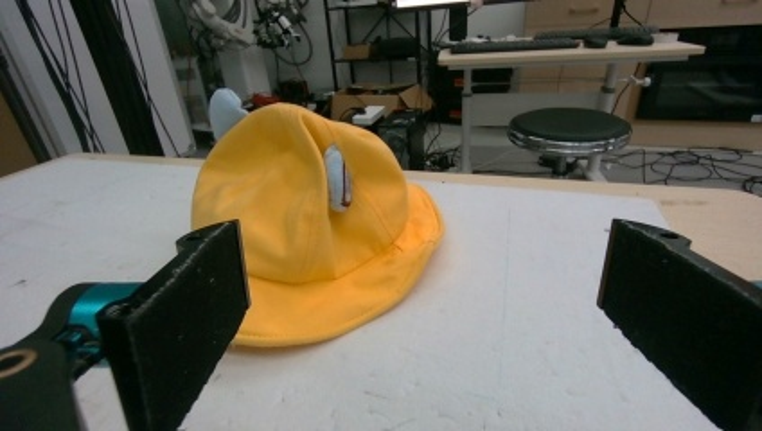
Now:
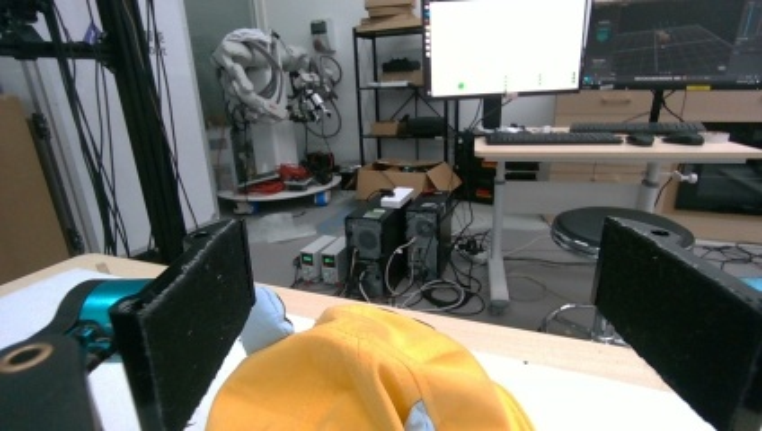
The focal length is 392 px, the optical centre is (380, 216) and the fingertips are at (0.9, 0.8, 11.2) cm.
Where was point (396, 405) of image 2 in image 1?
[317, 143]
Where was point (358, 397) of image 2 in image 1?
[294, 149]
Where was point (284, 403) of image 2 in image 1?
[247, 167]
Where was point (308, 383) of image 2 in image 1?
[261, 151]
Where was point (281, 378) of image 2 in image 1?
[243, 150]
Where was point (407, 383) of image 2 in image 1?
[323, 130]
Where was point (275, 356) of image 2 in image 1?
[237, 132]
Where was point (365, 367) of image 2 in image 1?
[295, 119]
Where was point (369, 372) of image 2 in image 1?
[297, 122]
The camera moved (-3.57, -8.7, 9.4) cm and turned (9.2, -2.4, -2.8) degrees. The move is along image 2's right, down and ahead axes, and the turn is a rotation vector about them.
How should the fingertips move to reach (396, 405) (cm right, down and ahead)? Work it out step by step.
Same point in image 1: (317, 143)
Lens distortion: small
With the camera's turn undone = (317, 143) rotated by (-9.2, 2.4, 2.8) degrees = (337, 204)
Shift in y = 204 - 405 = -201 px
Pixels from centre = 204 - 216 = -12 px
Depth = (focal length × move down - pixels from centre × move ahead) / shift = (392 × (-8.7) - (-12) × 9.4) / (-201) = (-3410.4 - (-112.8)) / (-201) = -3297.6 / (-201) = 16.4 cm
Right of the camera = (x - centre x) × depth / focal length = (396 - 380) × 16.4 / 392 = 0.7 cm
Down from the camera = (y - centre y) × depth / focal length = (405 - 216) × 16.4 / 392 = 7.9 cm
Offset = (right, down, depth) - fingertips = (0.7, 7.9, 16.4) - (0.9, 0.8, 11.2) = (-0.2, 7.1, 5.2) cm
Would the fingertips close on that exact spot? no
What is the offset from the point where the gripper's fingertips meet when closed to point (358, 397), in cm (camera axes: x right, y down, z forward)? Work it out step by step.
Same point in image 1: (294, 149)
Lens distortion: small
With the camera's turn undone = (294, 149) rotated by (-9.2, 2.4, 2.8) degrees = (314, 209)
Shift in y = 209 - 397 = -188 px
Pixels from centre = 209 - 216 = -7 px
Depth = (focal length × move down - pixels from centre × move ahead) / shift = (392 × (-8.7) - (-7) × 9.4) / (-188) = (-3410.4 - (-65.8)) / (-188) = -3344.6 / (-188) = 17.8 cm
Right of the camera = (x - centre x) × depth / focal length = (358 - 380) × 17.8 / 392 = -1.0 cm
Down from the camera = (y - centre y) × depth / focal length = (397 - 216) × 17.8 / 392 = 8.2 cm
Offset = (right, down, depth) - fingertips = (-1.0, 8.2, 17.8) - (0.9, 0.8, 11.2) = (-1.9, 7.4, 6.6) cm
Would the fingertips close on that exact spot? no
